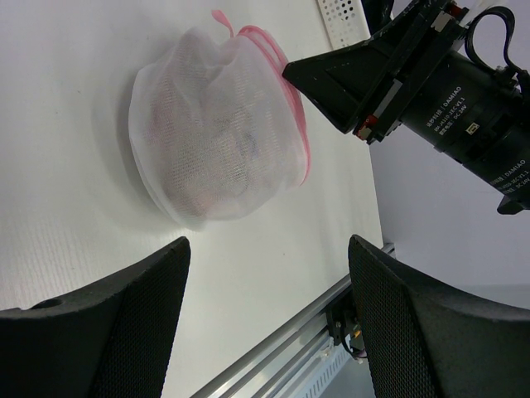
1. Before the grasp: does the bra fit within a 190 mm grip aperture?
Yes
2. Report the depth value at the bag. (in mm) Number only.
262
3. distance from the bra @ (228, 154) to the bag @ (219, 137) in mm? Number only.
16
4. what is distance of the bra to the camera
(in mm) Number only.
264
